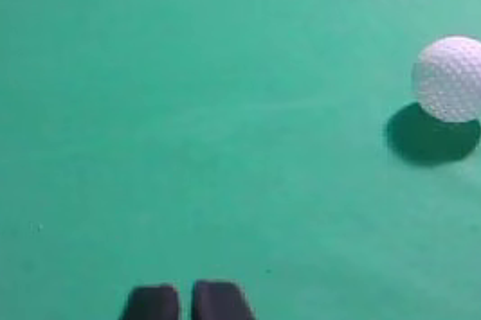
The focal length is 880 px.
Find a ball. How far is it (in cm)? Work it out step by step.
Pixel: (458, 78)
Edges: (458, 36), (458, 121)
Apparent span = 121 - 36 = 85 px
True span ~ 3.8 cm
Depth = focal length * true span / apparent span = 880 * 3.8 / 85 = 39.3 cm
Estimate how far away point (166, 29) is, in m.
0.488
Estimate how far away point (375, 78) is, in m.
0.448
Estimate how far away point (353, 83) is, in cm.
44.5
